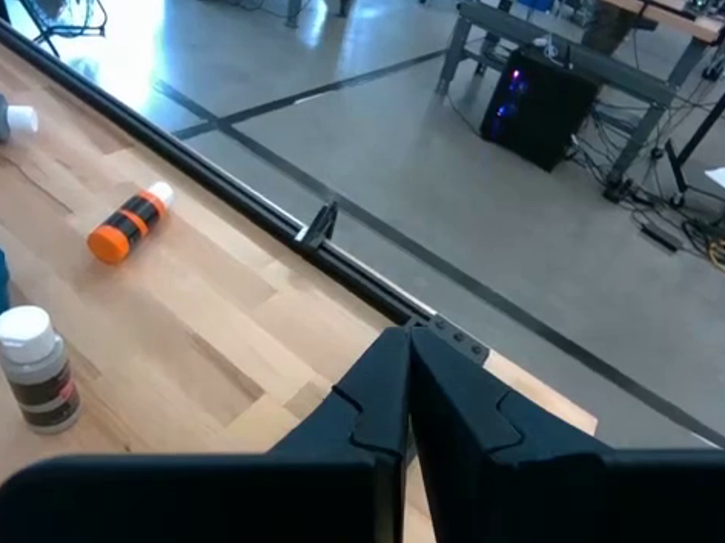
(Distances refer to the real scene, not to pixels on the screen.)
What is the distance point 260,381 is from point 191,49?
2.974 m

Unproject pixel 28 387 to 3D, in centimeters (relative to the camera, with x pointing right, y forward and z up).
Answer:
(-20.3, 30.5, -7.0)

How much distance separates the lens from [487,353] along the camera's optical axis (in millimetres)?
454

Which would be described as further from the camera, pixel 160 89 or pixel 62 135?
pixel 160 89

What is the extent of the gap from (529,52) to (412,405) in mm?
2805

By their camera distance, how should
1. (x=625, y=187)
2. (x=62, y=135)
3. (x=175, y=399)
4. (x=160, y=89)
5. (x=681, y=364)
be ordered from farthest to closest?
(x=625, y=187), (x=160, y=89), (x=681, y=364), (x=62, y=135), (x=175, y=399)

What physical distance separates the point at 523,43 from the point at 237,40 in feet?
5.665

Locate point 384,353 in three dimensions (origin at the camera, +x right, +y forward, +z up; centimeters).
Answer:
(0.4, 9.0, -1.5)

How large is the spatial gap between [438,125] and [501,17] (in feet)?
2.193

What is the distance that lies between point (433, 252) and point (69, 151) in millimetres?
1564

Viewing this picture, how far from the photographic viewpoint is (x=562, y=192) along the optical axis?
2588mm

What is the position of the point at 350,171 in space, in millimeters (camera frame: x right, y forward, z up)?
(-52, 2305, 464)

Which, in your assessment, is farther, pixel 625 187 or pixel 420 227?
pixel 625 187

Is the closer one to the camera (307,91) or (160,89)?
(160,89)

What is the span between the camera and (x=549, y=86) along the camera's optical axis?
2503mm

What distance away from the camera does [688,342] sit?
76.30 inches

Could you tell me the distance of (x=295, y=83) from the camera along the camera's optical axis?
2.841 m

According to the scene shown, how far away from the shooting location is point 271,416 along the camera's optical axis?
38.5 cm

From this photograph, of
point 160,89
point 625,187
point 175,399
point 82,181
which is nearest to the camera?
point 175,399

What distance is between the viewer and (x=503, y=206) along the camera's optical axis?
93.15 inches

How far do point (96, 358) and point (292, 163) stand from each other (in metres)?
1.936

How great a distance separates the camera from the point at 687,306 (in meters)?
2.112

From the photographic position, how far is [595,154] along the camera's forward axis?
2.878 meters
